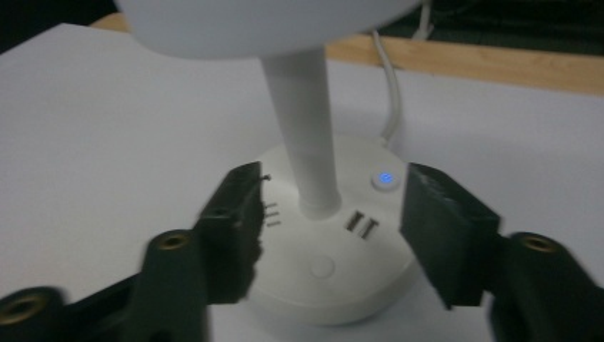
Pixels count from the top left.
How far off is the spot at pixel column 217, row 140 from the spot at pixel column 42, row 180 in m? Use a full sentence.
The real-world distance between the spot at pixel column 42, row 180 and the spot at pixel column 217, row 140 is approximately 0.156 metres.
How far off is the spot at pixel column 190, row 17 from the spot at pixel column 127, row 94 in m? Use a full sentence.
The real-world distance between the spot at pixel column 127, row 94 and the spot at pixel column 190, row 17 is approximately 0.320 metres.
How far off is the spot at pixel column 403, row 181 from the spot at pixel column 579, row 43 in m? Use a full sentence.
The real-world distance between the spot at pixel column 579, row 43 and the spot at pixel column 403, row 181 is approximately 1.485 metres.
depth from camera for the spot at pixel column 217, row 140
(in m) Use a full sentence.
From the lens, the spot at pixel column 217, row 140 is about 0.268 metres away.
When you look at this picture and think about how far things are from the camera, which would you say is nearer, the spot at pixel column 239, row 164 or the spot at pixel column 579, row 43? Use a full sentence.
Between the spot at pixel column 239, row 164 and the spot at pixel column 579, row 43, the one that comes first in depth is the spot at pixel column 239, row 164.
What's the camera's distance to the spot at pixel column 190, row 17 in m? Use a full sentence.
The spot at pixel column 190, row 17 appears at a camera distance of 0.071 metres.
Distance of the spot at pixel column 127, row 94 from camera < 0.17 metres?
no
